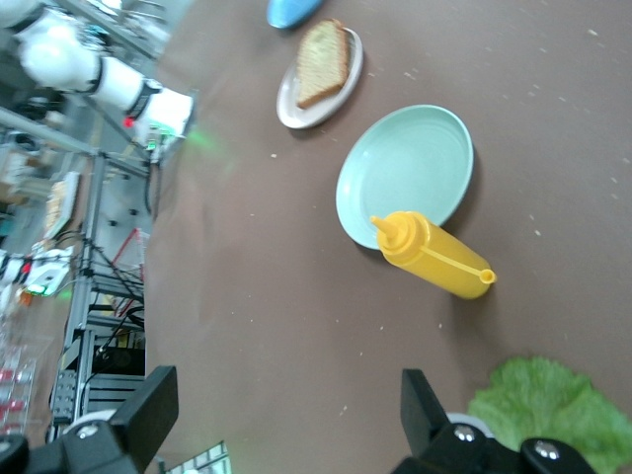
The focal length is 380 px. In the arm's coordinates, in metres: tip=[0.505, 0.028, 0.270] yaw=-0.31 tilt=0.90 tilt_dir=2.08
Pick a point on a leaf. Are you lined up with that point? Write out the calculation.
Leaf: pixel (534, 399)
Where the gripper would land if it went straight down: (508, 396)
Gap right in the image ≈ 0.021 m
Gap up in the image ≈ -0.004 m
Image right, in the arm's axes = (cos(yaw), sin(yaw)) = (cos(-0.31), sin(-0.31)) = (0.952, -0.305)
Image up, in the arm's axes = (-sin(yaw), cos(yaw)) = (0.305, 0.952)
Move = gap right × image right + gap up × image up = 0.021 × (0.952, -0.305) + (-0.004) × (0.305, 0.952) = (0.019, -0.010) m
Goal = tip + move = (0.505, 0.028) + (0.019, -0.010) = (0.524, 0.018) m
Length of the move = √(0.019² + (-0.010)²) = 0.021 m
Lined up (within 0.02 m)? 0.021 ≥ 0.02, so no
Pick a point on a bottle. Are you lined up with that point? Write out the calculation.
Bottle: pixel (411, 242)
Where the gripper would land if it went straight down: (508, 396)
Gap right in the image ≈ -0.002 m
Gap up in the image ≈ 0.107 m
Image right, in the arm's axes = (cos(yaw), sin(yaw)) = (cos(-0.31), sin(-0.31)) = (0.952, -0.305)
Image up, in the arm's axes = (-sin(yaw), cos(yaw)) = (0.305, 0.952)
Move = gap right × image right + gap up × image up = -0.002 × (0.952, -0.305) + 0.107 × (0.305, 0.952) = (0.031, 0.102) m
Goal = tip + move = (0.505, 0.028) + (0.031, 0.102) = (0.536, 0.130) m
Length of the move = √(0.031² + 0.102²) = 0.107 m
Lined up (within 0.02 m)? 0.107 ≥ 0.02, so no
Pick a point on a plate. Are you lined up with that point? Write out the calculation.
Plate: pixel (411, 163)
Where the gripper would land if it went straight down: (508, 396)
Gap right in the image ≈ -0.060 m
Gap up in the image ≈ 0.290 m
Image right, in the arm's axes = (cos(yaw), sin(yaw)) = (cos(-0.31), sin(-0.31)) = (0.952, -0.305)
Image up, in the arm's axes = (-sin(yaw), cos(yaw)) = (0.305, 0.952)
Move = gap right × image right + gap up × image up = -0.060 × (0.952, -0.305) + 0.290 × (0.305, 0.952) = (0.031, 0.294) m
Goal = tip + move = (0.505, 0.028) + (0.031, 0.294) = (0.536, 0.322) m
Length of the move = √(0.031² + 0.294²) = 0.296 m
Lined up (within 0.02 m)? 0.296 ≥ 0.02, so no
